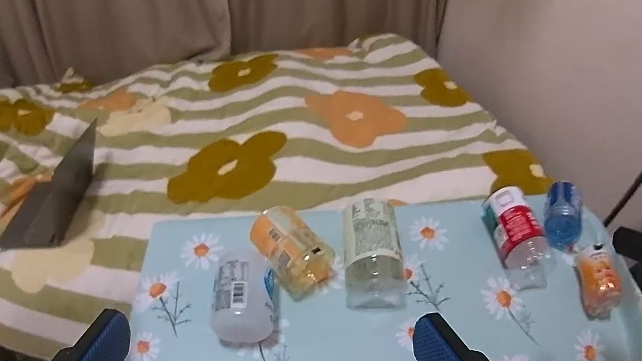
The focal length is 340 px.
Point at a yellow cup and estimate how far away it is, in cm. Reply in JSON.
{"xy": [293, 252], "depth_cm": 32.7}
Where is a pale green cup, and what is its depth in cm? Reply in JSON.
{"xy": [372, 254], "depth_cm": 31.1}
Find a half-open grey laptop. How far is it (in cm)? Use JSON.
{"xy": [58, 200], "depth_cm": 62.9}
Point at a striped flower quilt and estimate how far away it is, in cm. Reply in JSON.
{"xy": [276, 129], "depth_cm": 85.0}
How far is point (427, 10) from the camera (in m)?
1.186
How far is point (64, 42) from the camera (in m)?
1.221
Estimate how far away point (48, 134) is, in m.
0.897
